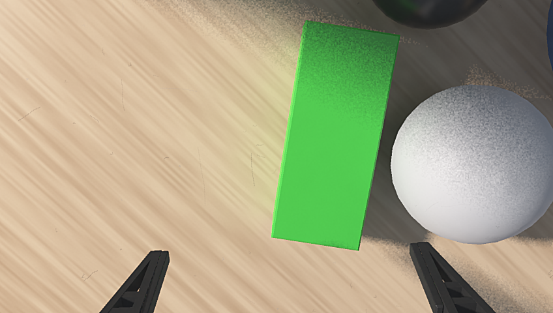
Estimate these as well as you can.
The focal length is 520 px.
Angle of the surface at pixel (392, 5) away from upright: 20 deg
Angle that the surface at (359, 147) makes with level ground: 0 deg
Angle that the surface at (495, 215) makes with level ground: 23 deg
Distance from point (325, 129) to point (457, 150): 54 millimeters
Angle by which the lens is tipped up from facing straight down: 10 deg
